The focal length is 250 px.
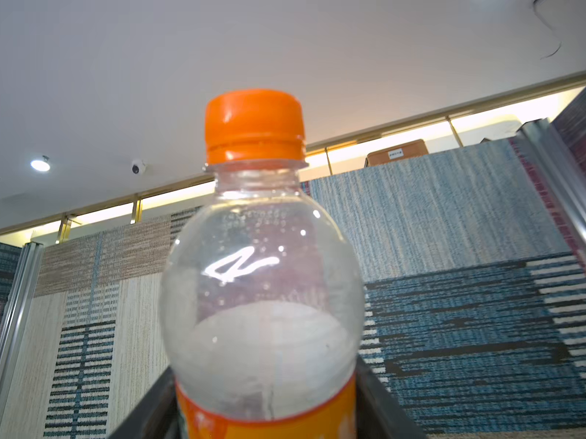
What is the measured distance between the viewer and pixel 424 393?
41.4 cm

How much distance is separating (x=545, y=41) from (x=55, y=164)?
312.8 centimetres

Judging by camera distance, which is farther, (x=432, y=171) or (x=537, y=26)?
(x=537, y=26)

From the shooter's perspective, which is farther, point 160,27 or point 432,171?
point 160,27

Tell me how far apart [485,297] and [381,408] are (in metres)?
0.47

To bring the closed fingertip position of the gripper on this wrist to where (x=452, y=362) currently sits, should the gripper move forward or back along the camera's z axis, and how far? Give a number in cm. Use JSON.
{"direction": "forward", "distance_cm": 32.6}

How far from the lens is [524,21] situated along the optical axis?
147.9 centimetres

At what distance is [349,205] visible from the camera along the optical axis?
504 millimetres

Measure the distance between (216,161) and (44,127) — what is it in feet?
6.38

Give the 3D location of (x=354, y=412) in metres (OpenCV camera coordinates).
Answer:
(0.019, 0.056, 0.081)

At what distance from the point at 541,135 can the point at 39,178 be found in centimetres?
246.1

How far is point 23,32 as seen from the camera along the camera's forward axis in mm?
935

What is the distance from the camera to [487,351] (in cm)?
41.9

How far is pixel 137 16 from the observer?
1005 mm

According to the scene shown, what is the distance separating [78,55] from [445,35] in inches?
74.60

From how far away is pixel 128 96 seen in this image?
126.2 centimetres

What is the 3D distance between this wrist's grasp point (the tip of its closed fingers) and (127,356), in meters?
0.56

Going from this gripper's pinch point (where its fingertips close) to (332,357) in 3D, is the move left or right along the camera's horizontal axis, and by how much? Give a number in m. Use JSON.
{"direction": "right", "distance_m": 0.020}

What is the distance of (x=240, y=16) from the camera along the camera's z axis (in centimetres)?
112.1

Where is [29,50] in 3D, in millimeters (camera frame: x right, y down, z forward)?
(-1195, -721, 988)

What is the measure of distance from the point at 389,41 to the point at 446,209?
4.332 ft

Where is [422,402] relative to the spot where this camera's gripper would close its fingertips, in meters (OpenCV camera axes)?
(0.208, 0.216, 0.317)

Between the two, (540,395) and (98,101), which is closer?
(540,395)

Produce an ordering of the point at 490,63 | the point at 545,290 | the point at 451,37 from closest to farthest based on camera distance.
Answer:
the point at 545,290, the point at 451,37, the point at 490,63

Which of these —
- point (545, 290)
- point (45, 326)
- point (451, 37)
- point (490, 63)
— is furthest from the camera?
point (490, 63)

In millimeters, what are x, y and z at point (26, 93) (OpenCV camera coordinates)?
(-1371, -608, 1120)

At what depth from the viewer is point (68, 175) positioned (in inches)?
62.57
